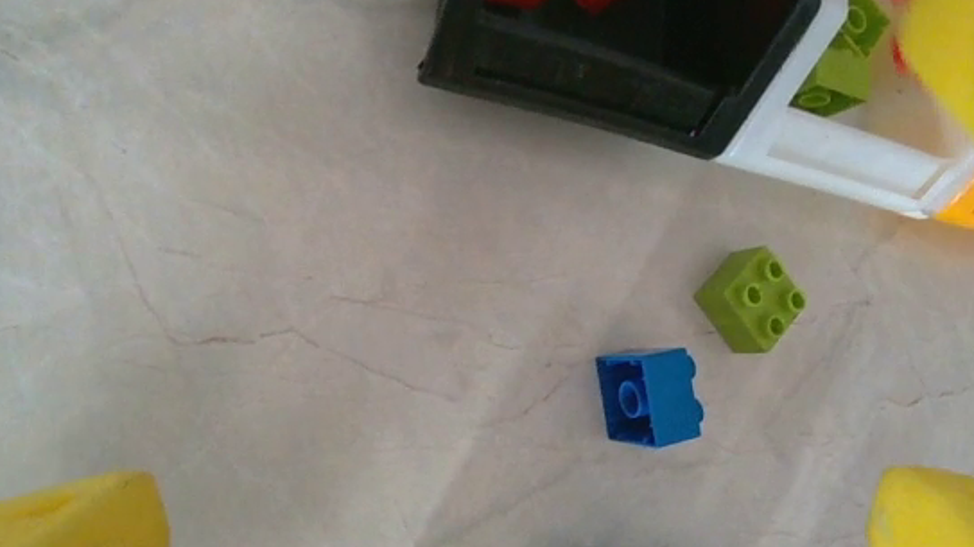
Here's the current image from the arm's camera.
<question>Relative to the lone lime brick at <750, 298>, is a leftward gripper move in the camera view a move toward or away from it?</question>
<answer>Away from.</answer>
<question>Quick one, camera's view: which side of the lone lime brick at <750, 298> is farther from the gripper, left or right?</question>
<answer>Right.</answer>
